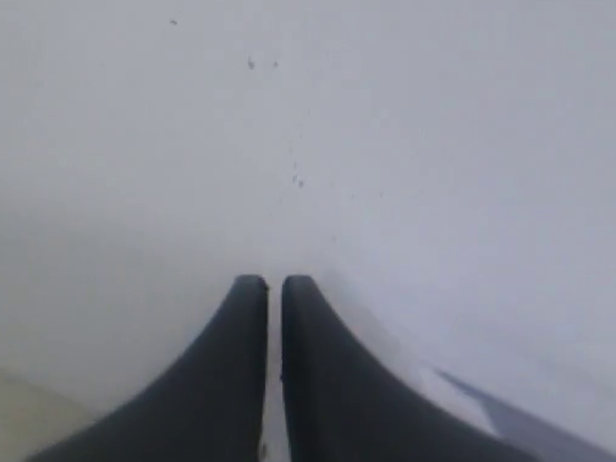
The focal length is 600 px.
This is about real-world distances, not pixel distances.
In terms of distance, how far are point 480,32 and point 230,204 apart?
1.074ft

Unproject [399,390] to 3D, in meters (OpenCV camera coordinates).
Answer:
(0.011, 0.020, 0.078)

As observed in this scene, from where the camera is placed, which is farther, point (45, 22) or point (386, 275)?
point (386, 275)

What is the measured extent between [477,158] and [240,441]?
25.47 inches

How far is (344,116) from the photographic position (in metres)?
0.649

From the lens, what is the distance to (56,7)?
0.598 m

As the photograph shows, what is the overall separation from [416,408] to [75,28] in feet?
2.072

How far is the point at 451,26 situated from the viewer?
0.641 metres

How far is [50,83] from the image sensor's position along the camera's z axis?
2.000ft

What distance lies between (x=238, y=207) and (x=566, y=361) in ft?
1.364

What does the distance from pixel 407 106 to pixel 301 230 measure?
178 mm

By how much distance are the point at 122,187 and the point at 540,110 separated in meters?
0.463

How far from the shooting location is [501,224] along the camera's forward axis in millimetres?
691

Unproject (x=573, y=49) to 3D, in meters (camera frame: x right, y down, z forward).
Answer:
(0.281, -0.193, 0.643)

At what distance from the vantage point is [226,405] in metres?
0.071

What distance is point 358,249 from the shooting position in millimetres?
677

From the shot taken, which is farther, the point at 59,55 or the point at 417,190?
the point at 417,190

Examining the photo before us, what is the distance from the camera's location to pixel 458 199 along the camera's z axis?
26.76 inches

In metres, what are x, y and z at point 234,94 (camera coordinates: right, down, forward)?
(-0.079, -0.146, 0.632)

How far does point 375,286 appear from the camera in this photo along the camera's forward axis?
2.250ft
